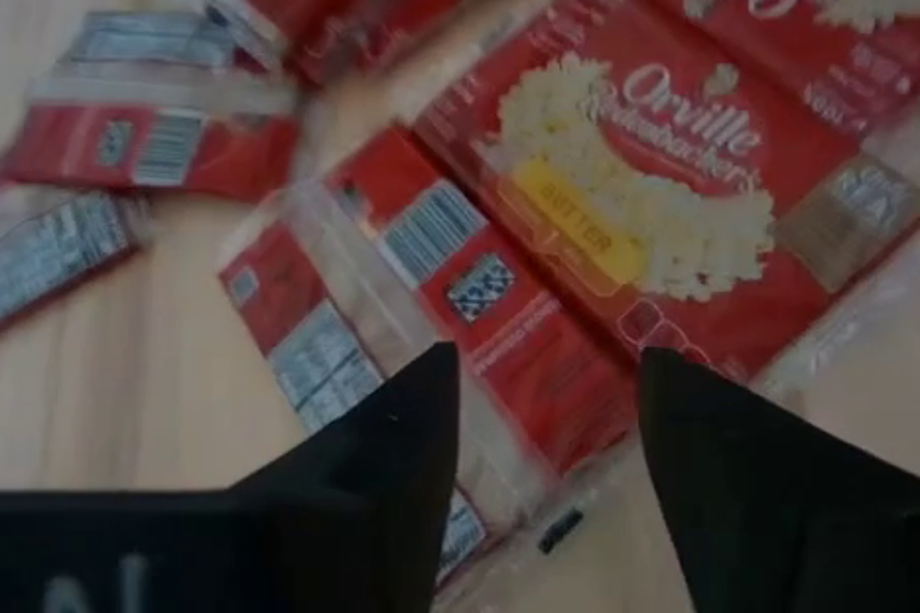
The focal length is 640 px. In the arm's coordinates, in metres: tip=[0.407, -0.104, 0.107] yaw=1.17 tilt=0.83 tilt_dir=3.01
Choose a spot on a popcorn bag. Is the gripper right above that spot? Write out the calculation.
Popcorn bag: at (704, 211)
Where the gripper would land: (629, 465)
Offset right in the picture: about 0.033 m
Offset up in the picture: about 0.077 m
Picture right, in the arm's axes = (cos(yaw), sin(yaw)) = (cos(1.17), sin(1.17)) = (0.390, 0.921)
Picture up, in the arm's axes = (-sin(yaw), cos(yaw)) = (-0.921, 0.390)
Move = offset right * picture right + offset up * picture up = 0.033 * (0.390, 0.921) + 0.077 * (-0.921, 0.390) = (-0.058, 0.060) m
Goal = tip + move = (0.407, -0.104) + (-0.058, 0.060) = (0.349, -0.044) m
Length of the move = sqrt((-0.058)^2 + 0.060^2) = 0.083 m
Lined up (within 0.02 m)? 0.083 >= 0.02, so no
